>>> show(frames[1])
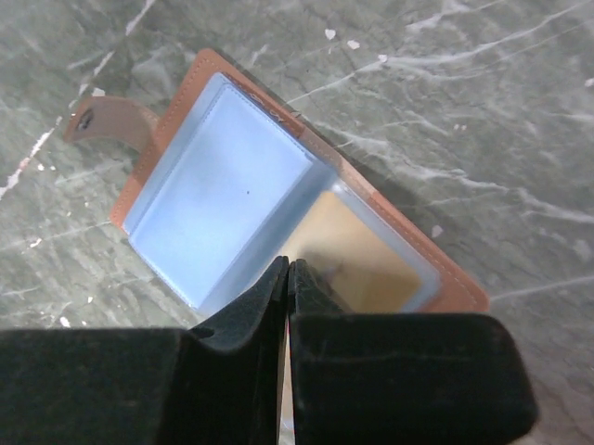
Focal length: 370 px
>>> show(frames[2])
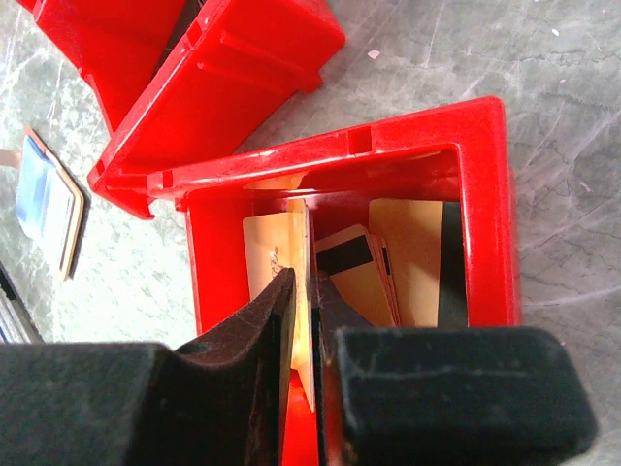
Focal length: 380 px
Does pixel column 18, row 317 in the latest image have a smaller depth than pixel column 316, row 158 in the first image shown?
nope
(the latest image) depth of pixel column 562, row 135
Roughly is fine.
6 in
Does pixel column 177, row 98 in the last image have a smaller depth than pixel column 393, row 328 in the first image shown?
nope
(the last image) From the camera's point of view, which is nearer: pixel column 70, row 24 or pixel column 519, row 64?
pixel column 519, row 64
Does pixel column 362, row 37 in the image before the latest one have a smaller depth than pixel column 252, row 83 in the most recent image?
yep
